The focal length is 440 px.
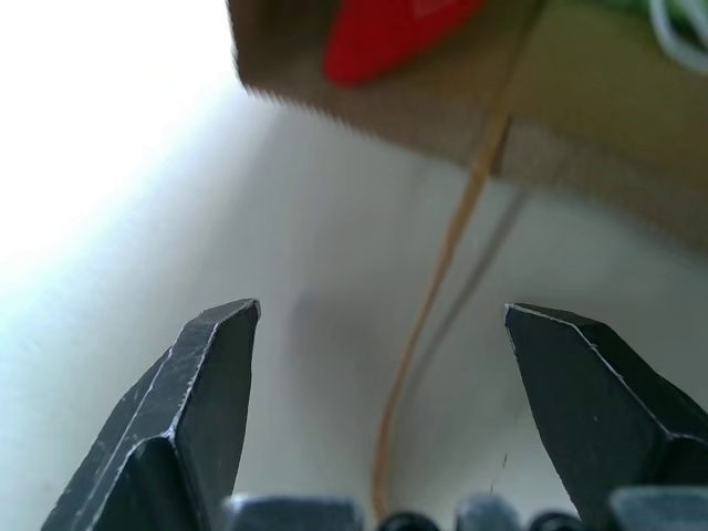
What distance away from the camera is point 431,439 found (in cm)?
9.8

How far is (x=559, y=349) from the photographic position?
0.268 ft

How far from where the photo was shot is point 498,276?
105mm

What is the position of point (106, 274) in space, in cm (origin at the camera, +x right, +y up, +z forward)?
(-6.8, -0.2, 12.1)

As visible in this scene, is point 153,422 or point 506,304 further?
point 506,304

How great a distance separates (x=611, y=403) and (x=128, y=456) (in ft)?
0.231

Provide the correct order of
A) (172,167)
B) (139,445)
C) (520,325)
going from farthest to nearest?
(172,167) → (520,325) → (139,445)

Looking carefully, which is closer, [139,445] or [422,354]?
[139,445]

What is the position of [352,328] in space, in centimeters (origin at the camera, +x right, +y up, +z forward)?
(0.1, -1.5, 10.7)

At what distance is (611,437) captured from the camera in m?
0.068

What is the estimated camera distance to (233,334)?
82 mm

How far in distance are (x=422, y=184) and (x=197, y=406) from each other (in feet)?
0.251

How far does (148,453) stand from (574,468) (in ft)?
0.231

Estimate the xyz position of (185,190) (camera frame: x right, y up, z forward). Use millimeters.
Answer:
(-48, 22, 126)

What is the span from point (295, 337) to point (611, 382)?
69 millimetres

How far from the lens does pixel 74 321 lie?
118mm

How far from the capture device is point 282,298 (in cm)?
11.3

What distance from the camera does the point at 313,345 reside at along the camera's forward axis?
108 millimetres

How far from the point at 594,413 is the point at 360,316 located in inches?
2.13

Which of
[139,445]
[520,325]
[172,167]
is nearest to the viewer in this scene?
[139,445]

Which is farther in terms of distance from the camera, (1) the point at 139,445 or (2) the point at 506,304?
(2) the point at 506,304

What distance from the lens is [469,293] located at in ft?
0.344
